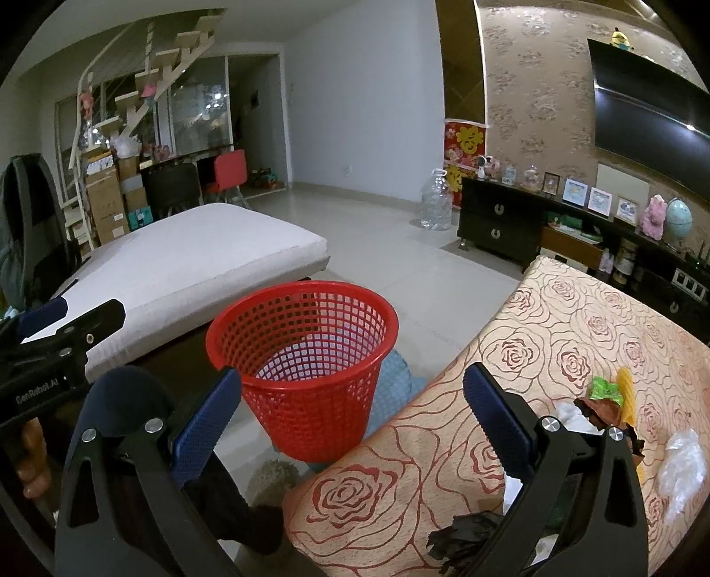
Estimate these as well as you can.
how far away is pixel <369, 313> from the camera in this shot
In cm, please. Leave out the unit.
34.0
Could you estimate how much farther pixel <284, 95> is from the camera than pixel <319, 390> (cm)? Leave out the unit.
270.9
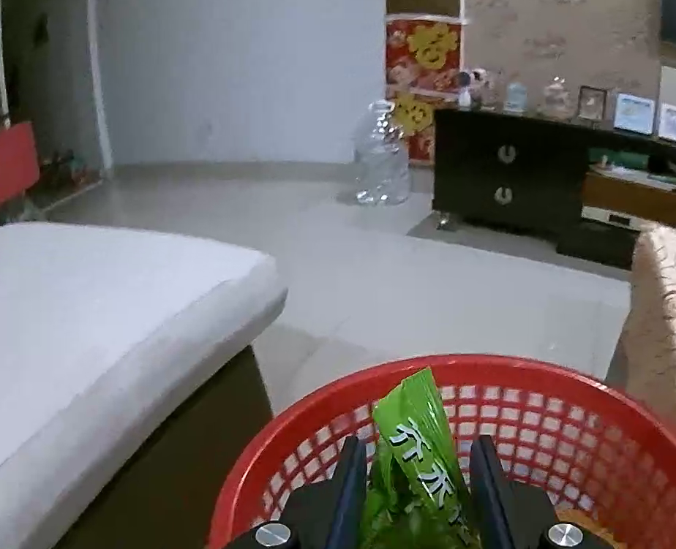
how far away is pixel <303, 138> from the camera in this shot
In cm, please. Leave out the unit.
226.3
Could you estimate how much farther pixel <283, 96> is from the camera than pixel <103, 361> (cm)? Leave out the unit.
188.4
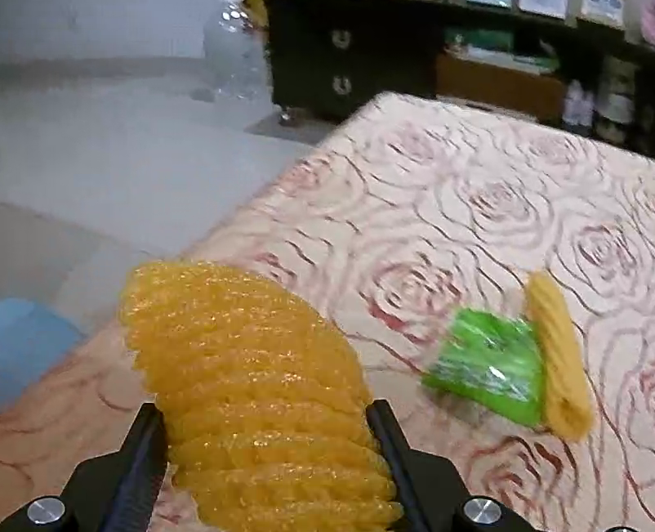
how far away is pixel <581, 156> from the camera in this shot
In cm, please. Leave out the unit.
47.3
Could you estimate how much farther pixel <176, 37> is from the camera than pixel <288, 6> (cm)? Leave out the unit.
78.3
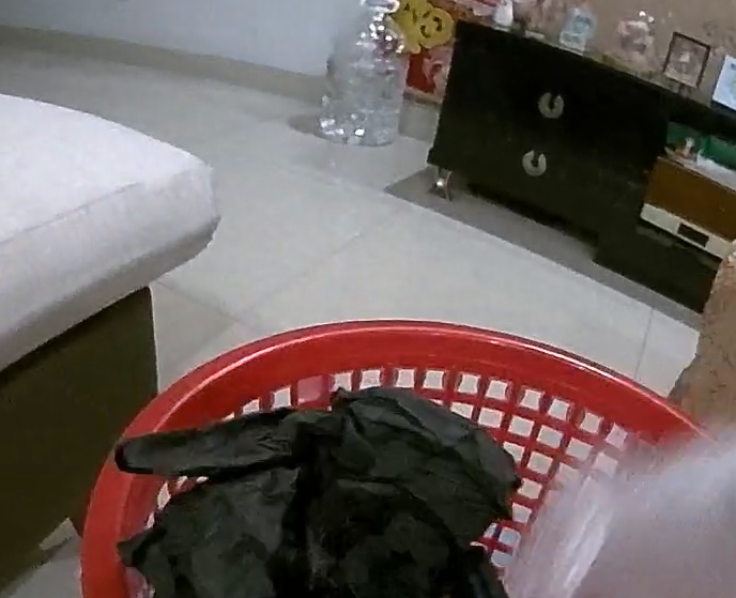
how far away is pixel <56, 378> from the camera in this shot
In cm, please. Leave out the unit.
41.4
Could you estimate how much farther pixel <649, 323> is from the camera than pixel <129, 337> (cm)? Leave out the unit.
80.1
